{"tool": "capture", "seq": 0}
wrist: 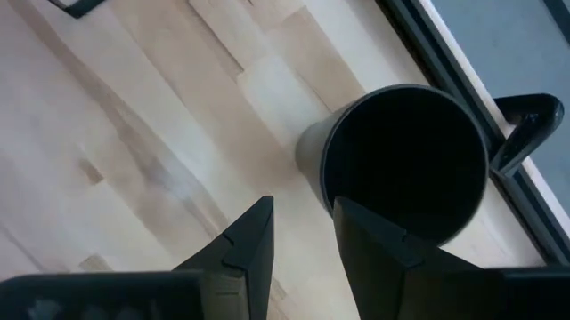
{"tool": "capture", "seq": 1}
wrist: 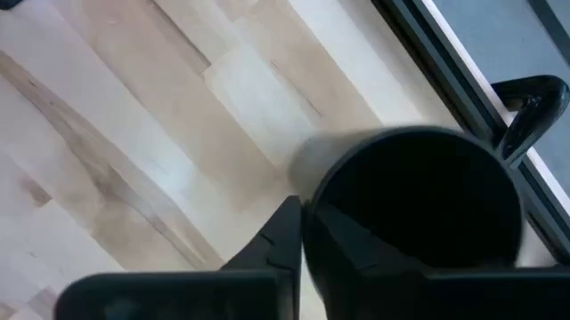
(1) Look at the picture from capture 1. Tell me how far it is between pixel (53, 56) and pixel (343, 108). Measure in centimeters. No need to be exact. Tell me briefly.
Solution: Close to 21 centimetres.
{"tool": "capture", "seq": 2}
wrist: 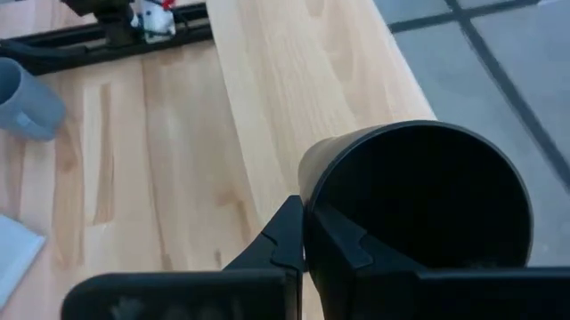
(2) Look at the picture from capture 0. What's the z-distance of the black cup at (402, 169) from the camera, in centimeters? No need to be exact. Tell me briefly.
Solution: 20 centimetres, roughly.
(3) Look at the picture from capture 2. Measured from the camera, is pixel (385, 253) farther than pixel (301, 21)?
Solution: nope
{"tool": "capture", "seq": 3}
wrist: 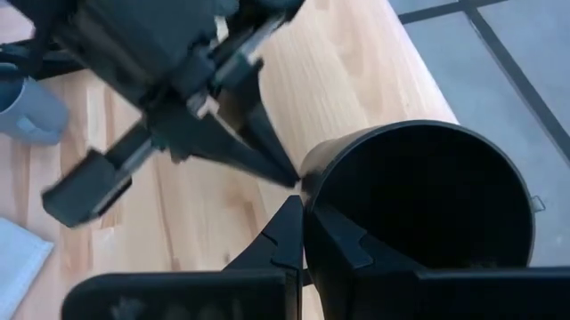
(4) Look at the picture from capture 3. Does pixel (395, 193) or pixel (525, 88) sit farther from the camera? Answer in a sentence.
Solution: Pixel (525, 88), it's more distant.
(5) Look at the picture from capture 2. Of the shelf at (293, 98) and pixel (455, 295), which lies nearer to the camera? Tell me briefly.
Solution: Pixel (455, 295), it seems.
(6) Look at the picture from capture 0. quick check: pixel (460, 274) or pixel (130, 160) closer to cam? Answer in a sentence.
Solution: Pixel (460, 274) is closest.
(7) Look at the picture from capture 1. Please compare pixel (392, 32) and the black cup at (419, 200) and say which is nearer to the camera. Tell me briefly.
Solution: The black cup at (419, 200), it seems.
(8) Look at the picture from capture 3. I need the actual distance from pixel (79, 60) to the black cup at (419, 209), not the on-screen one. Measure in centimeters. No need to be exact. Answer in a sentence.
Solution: They're about 19 centimetres apart.
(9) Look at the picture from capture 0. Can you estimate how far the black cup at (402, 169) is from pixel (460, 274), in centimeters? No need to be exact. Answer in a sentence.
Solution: They're about 16 centimetres apart.
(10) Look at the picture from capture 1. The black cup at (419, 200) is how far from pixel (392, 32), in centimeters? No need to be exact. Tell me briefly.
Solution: Roughly 15 centimetres in a straight line.
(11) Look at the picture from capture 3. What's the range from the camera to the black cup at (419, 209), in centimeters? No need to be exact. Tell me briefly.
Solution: Estimated at 14 centimetres.
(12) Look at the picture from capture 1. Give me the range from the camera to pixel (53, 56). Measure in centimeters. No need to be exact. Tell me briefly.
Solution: Roughly 19 centimetres.
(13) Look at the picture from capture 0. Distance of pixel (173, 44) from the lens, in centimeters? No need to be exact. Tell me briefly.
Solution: Around 23 centimetres.
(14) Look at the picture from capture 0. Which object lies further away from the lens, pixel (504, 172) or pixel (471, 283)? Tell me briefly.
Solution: Pixel (504, 172), by depth.
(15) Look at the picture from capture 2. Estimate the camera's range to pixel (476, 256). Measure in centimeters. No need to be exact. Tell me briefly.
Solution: Looks like 12 centimetres.
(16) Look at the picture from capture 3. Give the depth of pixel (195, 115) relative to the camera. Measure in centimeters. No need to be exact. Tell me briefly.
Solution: 15 centimetres, roughly.
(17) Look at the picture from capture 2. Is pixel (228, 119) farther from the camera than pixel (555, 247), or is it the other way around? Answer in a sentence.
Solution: Pixel (555, 247) is deeper.
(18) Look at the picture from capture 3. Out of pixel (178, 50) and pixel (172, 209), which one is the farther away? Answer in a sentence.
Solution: I'd go with pixel (172, 209).
